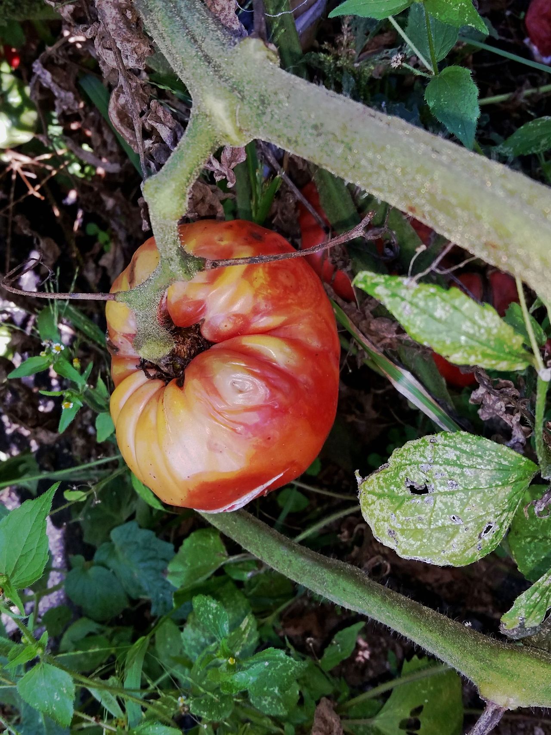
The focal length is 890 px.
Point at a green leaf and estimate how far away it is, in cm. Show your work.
Pixel: (445, 497)
Edges: (364, 516), (535, 472)
Span in pixels = √((535 − 364)² + (516 − 472)²) = 177 px
True span ≈ 5.0 cm
Depth = focal length × true span ÷ span in pixels = 890 × 5.0 ÷ 177 = 25.1 cm
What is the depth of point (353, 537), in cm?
37.9
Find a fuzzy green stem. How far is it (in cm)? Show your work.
Pixel: (430, 42)
Edges: (423, 5), (436, 75)
Span in pixels = √((436 − 423)² + (75 − 5)²) = 71 px
True span ≈ 2.2 cm
Depth = focal length × true span ÷ span in pixels = 890 × 2.2 ÷ 71 = 27.6 cm
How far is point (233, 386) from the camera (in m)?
0.274
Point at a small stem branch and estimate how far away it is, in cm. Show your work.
Pixel: (300, 253)
Edges: (205, 269), (378, 228)
Span in pixels = √((378 − 205)² + (269 − 228)²) = 178 px
True span ≈ 5.2 cm
Depth = focal length × true span ÷ span in pixels = 890 × 5.2 ÷ 178 = 26.0 cm
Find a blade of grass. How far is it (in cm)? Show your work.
Pixel: (399, 378)
Edges: (332, 307), (458, 431)
Span in pixels = √((458 − 332)² + (431 − 307)²) = 177 px
True span ≈ 6.3 cm
Depth = focal length × true span ÷ span in pixels = 890 × 6.3 ÷ 177 = 31.7 cm
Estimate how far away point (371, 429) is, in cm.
39.6
